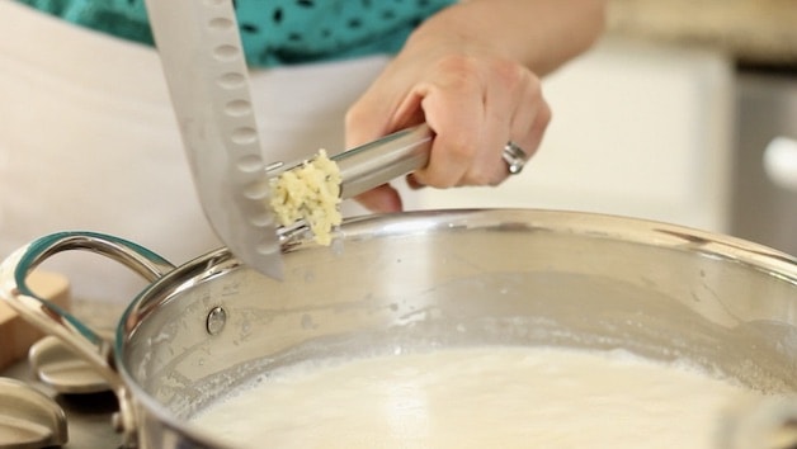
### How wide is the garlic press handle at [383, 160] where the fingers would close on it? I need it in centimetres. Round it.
I'd say 2 centimetres.

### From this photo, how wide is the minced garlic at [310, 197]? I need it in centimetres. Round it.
Probably around 3 centimetres.

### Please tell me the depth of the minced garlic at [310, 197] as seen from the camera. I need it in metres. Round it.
0.80 metres.

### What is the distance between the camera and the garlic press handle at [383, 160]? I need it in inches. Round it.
Roughly 33 inches from the viewpoint.

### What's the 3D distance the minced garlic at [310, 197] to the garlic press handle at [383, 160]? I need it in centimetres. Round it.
Estimated: 5 centimetres.

